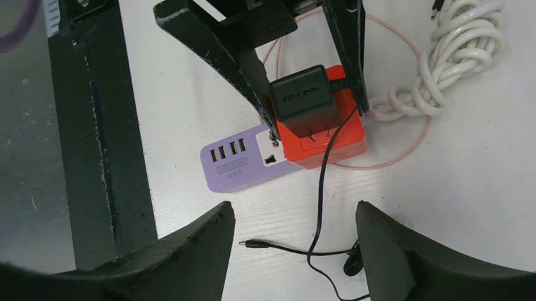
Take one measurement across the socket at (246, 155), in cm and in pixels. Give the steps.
True size ≈ 5.2 cm
Opposite edges: (238, 133), (256, 184)
Size in pixels = √((256 - 238)² + (184 - 133)²) = 54 px
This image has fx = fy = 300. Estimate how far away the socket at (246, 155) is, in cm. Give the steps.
Depth = focal length · true size / size in pixels = 300 · 5.2 / 54 = 28.9 cm
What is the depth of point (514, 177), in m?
0.26
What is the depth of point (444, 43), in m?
0.26
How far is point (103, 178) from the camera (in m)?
0.38
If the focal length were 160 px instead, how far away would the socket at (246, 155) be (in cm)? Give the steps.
Depth = focal length · true size / size in pixels = 160 · 5.2 / 54 = 15.4 cm
